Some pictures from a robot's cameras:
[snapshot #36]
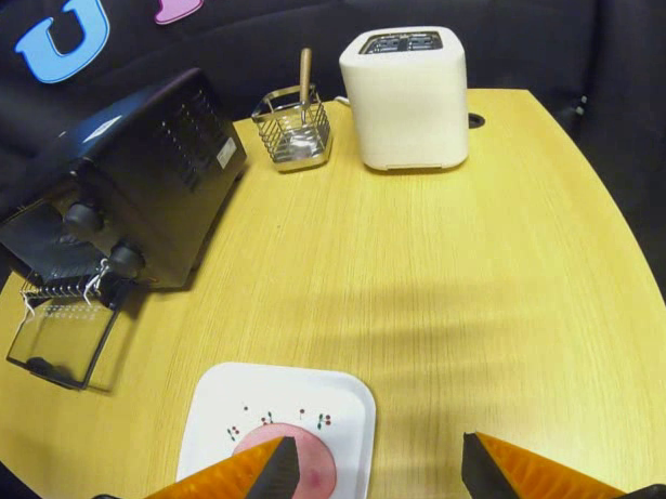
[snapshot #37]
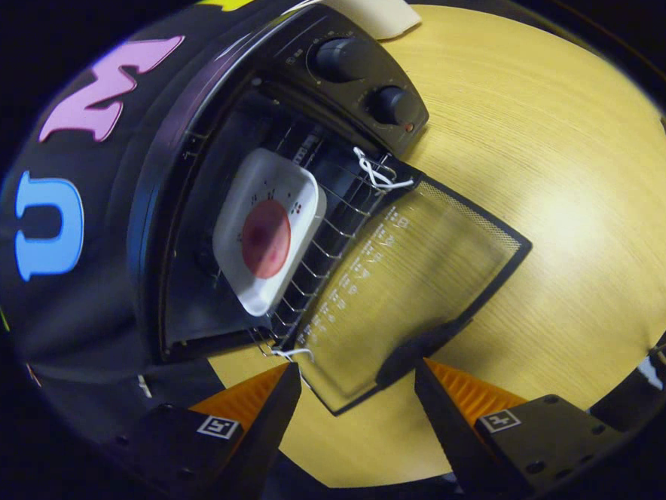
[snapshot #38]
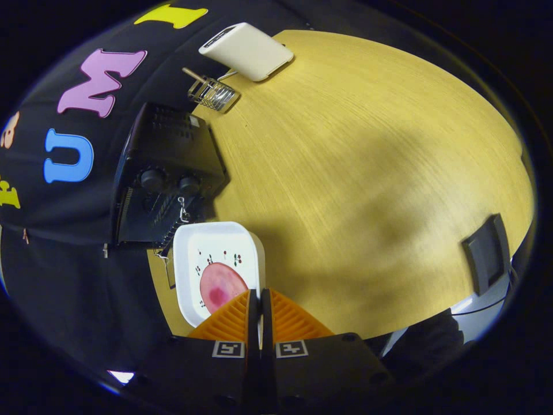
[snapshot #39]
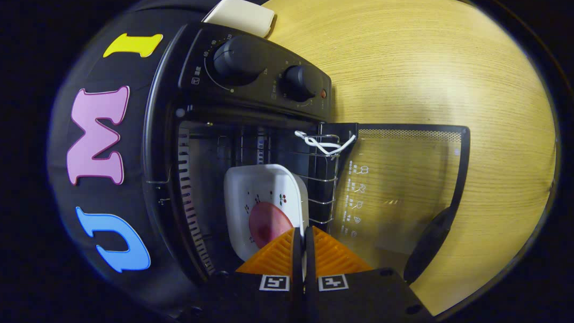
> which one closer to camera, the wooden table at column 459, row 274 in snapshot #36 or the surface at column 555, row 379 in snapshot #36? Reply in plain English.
The nearer one is the surface at column 555, row 379 in snapshot #36.
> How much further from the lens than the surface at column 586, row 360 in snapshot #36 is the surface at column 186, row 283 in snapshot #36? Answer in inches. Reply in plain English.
The surface at column 186, row 283 in snapshot #36 is farther by 6.7 in.
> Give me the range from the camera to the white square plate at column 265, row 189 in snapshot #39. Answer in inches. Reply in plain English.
About 7.4 in.
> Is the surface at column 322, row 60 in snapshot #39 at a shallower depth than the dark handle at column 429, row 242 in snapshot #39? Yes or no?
No
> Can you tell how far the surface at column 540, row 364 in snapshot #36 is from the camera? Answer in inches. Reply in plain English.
About 8.4 in from the camera.
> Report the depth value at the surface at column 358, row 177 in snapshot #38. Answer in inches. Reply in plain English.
Approximately 8.2 in.
